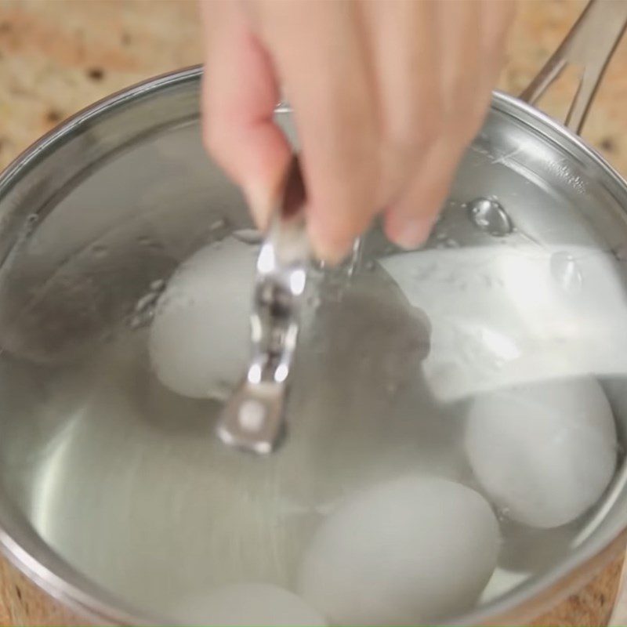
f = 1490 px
How distant is the metal utensil @ (x=271, y=326) from the white egg @ (x=204, y=320) (cm)? Roughly is fine. Spell it out.
eight centimetres

In this picture, how far from the camera is the metal utensil @ (x=271, y=326) (cm)? Roughly is fine. Spell it out.
thirty-eight centimetres

Estimate the distance between the camera and the white egg @ (x=204, y=320). In cm, please. Roughly is fine. Spell it out.
forty-six centimetres

